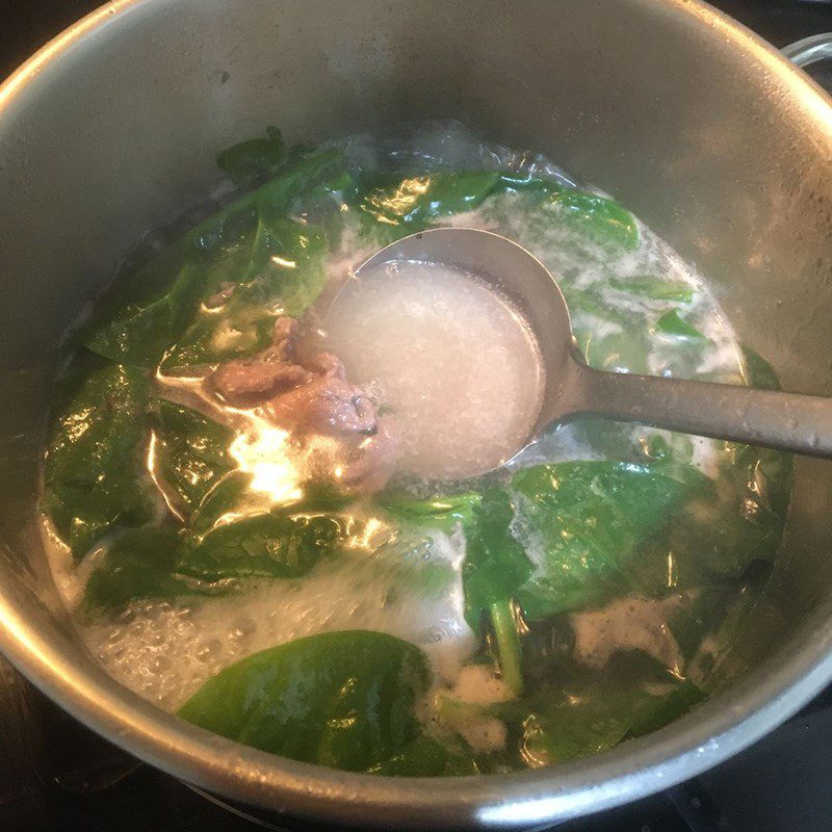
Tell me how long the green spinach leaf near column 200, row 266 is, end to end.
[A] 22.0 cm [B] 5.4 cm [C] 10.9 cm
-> [C]
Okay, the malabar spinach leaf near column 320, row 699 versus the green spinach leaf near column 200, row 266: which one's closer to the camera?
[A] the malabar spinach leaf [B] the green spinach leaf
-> [A]
